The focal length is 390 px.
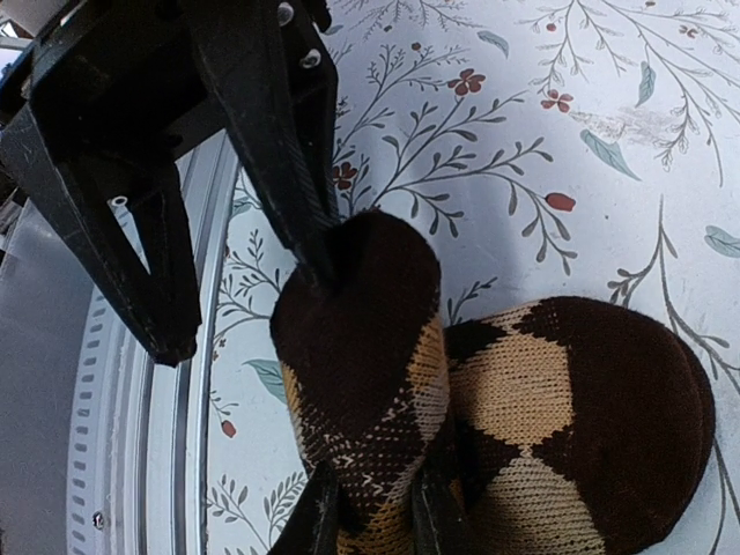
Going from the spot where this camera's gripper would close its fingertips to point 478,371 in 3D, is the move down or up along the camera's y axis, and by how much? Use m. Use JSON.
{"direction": "up", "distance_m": 0.027}

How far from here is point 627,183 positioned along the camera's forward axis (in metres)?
0.12

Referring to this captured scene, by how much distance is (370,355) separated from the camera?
0.08m

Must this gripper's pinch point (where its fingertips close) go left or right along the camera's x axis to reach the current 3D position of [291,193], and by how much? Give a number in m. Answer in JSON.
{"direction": "left", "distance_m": 0.016}

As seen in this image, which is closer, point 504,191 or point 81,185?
point 81,185

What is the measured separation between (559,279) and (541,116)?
75mm

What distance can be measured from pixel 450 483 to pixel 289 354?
52 millimetres

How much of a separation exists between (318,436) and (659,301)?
0.360 feet

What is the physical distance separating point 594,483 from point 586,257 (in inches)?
2.93

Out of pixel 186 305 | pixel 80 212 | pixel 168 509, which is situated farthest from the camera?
pixel 168 509

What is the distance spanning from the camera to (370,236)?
0.310 feet

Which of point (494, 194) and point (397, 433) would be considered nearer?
point (397, 433)

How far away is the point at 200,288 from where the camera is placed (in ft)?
0.60

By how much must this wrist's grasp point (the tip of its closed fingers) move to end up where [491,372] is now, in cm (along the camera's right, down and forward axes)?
(3.0, -2.6, 0.5)

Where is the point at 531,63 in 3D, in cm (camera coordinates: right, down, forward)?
(7.7, -10.3, 16.2)

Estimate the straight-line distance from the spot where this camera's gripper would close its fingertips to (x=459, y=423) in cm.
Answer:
2.5

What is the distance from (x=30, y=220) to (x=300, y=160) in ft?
1.78

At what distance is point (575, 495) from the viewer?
73 millimetres

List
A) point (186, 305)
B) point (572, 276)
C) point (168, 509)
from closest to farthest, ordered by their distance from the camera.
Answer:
point (186, 305), point (572, 276), point (168, 509)

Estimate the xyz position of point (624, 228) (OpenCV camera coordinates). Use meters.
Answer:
(0.088, -0.016, 0.117)

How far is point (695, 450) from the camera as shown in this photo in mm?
61

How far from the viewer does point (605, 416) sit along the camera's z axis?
7.9 centimetres

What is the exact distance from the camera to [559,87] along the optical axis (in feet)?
0.49

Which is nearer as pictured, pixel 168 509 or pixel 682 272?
pixel 682 272

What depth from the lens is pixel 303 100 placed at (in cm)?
10.6

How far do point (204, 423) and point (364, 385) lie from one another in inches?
4.19

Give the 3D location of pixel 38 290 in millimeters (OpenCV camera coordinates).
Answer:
(-317, 15, 282)
